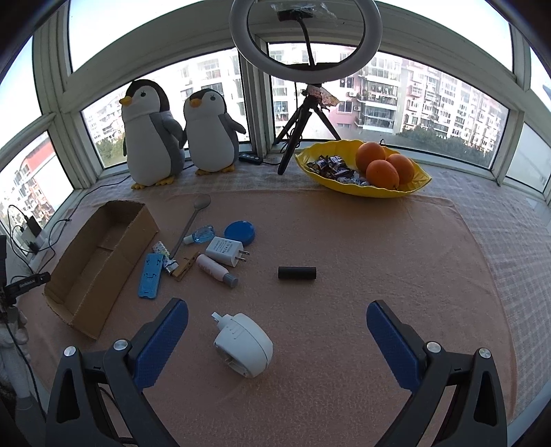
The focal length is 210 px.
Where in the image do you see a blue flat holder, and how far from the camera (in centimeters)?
(150, 275), 29.2 centimeters

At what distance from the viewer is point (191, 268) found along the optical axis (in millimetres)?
311

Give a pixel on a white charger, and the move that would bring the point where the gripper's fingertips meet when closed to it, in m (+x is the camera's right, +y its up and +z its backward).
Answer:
(226,250), offset (-0.074, 0.019, -0.172)

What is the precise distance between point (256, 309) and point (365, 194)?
0.271 m

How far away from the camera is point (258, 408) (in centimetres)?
17.7

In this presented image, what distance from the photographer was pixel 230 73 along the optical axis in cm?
40.7

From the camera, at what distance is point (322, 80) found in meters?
0.315

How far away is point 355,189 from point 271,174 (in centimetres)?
20.5

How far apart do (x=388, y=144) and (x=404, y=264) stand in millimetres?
416

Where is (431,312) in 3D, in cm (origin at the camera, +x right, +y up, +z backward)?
(21.8, -10.3, -22.8)

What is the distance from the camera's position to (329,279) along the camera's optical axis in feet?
0.930

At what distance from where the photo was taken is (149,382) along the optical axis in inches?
2.37

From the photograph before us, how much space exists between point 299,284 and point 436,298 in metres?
0.211

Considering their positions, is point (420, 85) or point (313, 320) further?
point (420, 85)

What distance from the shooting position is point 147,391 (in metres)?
0.181

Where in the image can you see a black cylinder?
(297, 272)

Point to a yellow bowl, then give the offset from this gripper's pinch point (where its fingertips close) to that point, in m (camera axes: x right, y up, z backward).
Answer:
(409, 191), offset (0.261, 0.131, -0.224)

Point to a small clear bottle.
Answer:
(200, 235)

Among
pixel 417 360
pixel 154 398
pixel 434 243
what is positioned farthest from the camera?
pixel 434 243

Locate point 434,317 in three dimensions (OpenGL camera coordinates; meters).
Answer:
(0.220, -0.109, -0.222)

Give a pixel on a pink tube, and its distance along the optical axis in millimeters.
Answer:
(216, 270), 286 millimeters

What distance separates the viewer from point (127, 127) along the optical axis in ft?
1.281

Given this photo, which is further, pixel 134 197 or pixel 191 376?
pixel 134 197
